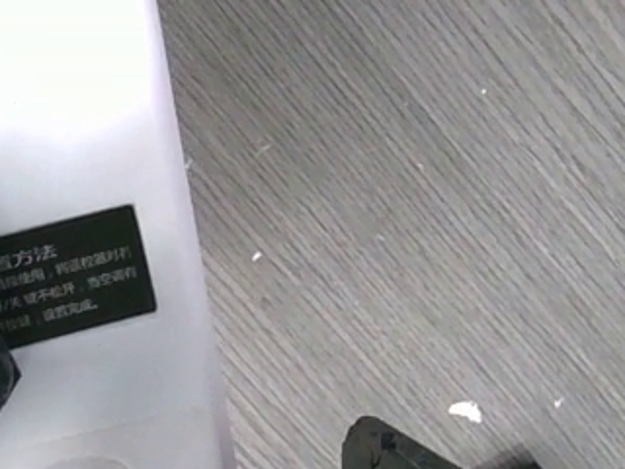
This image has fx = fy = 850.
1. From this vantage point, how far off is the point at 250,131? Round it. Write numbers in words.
Twenty-five centimetres
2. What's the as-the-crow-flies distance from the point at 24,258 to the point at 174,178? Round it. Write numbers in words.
Two centimetres
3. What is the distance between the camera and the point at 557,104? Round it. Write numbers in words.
Twenty-six centimetres
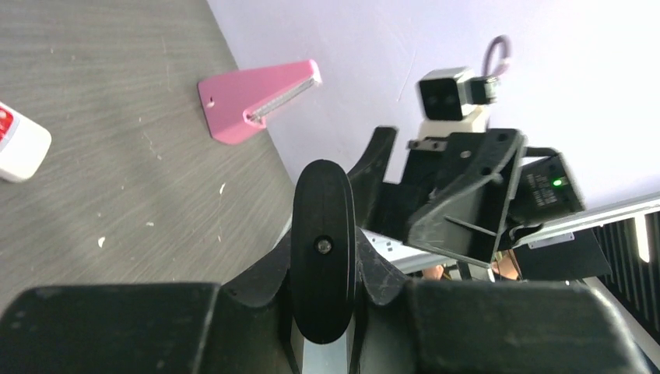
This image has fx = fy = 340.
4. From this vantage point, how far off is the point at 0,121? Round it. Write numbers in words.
Twenty-six centimetres
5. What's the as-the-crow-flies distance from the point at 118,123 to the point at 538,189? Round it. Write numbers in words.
Forty-five centimetres
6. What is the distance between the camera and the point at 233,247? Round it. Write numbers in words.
Fifty-three centimetres
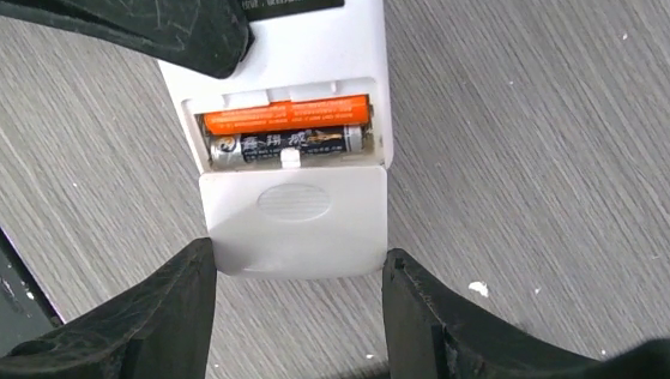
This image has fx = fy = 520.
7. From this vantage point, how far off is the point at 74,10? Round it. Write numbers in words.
Ten centimetres
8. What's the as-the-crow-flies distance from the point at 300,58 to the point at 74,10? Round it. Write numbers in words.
Five centimetres
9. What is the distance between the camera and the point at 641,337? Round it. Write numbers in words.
Twenty-five centimetres
